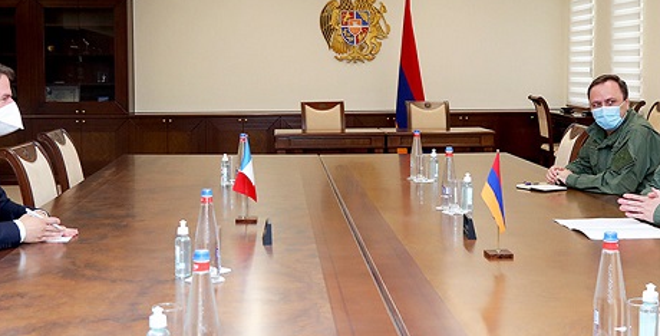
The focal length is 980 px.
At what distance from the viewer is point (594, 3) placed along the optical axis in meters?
9.76

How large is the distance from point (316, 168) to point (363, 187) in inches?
31.5

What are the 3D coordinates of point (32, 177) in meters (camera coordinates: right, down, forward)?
(-1.20, 0.04, 3.96)

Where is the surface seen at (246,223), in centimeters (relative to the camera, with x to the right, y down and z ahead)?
(-28, 19, 332)

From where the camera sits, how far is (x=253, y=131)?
9.99 m

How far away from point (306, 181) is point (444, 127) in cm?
378

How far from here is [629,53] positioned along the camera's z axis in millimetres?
8963

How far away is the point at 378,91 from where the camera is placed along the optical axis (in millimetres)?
10519

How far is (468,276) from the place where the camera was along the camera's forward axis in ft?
8.28

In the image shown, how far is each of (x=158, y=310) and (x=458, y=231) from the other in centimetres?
175

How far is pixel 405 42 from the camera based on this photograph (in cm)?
984

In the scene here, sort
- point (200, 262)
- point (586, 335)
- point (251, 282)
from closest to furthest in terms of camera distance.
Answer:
point (200, 262), point (586, 335), point (251, 282)

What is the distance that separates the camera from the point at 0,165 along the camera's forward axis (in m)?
9.82

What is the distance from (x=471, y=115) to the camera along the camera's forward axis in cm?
1034

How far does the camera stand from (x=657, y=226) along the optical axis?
324 cm

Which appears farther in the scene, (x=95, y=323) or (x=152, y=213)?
(x=152, y=213)

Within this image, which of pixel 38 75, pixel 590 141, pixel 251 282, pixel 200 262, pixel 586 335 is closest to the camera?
pixel 200 262

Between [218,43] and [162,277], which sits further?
[218,43]

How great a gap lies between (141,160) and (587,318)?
382 centimetres

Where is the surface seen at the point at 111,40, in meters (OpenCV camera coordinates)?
(-2.21, -1.29, 9.90)

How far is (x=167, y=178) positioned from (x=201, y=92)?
588cm

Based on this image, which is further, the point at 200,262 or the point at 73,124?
the point at 73,124

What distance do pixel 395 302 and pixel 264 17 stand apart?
8346 mm
